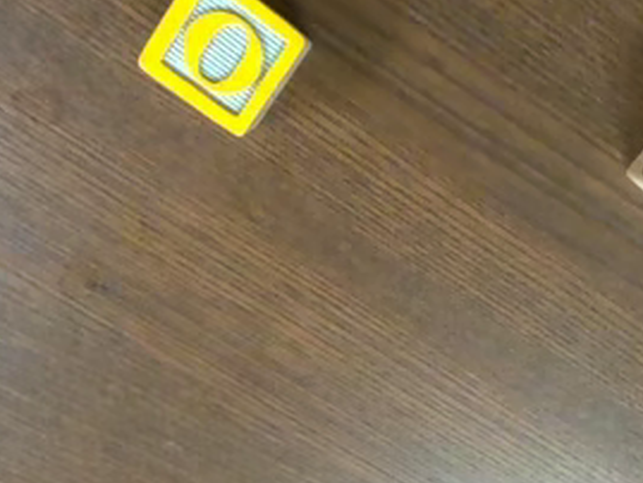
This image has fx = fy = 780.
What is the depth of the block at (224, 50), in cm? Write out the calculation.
True span ≈ 3.2 cm
Edges: (168, 12), (280, 89)
Span in pixels = √((280 - 168)² + (89 - 12)²) = 136 px
Depth = focal length · true span / span in pixels = 780 · 3.2 / 136 = 18.4 cm
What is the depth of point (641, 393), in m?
0.27
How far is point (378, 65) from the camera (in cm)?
22.4
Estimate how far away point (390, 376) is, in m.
0.26
